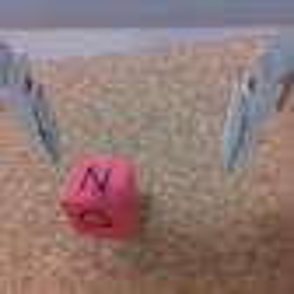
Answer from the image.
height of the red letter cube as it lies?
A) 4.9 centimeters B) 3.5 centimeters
B

